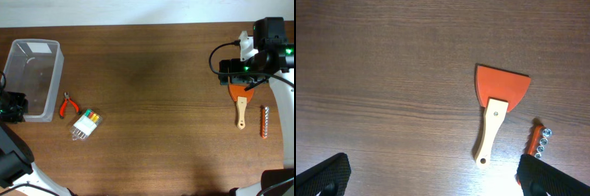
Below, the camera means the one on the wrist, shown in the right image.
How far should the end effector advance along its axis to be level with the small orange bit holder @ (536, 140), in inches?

7.3 in

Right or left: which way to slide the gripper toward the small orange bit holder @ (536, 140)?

right

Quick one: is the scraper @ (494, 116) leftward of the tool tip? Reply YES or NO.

NO

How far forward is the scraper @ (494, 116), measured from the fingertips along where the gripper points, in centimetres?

19.9 cm

